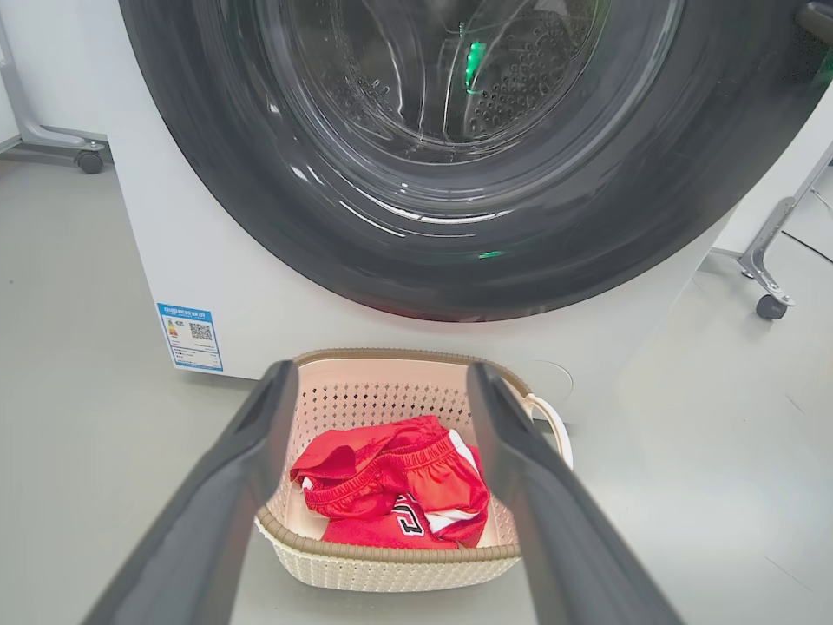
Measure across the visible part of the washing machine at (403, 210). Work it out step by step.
True size ~ 55.4 cm
Edge pixels: (127, 210), (729, 210)
Apparent size = 729 - 127 = 602 px
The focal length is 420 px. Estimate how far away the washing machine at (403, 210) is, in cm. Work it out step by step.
Distance from the camera = focal length * true size / apparent size = 420 * 55.4 / 602 = 38.7 cm
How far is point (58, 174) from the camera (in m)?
0.842
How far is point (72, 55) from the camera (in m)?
0.838
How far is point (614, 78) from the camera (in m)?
0.327
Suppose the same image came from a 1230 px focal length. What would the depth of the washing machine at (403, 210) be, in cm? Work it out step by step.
Distance from the camera = focal length * true size / apparent size = 1230 * 55.4 / 602 = 113.2 cm
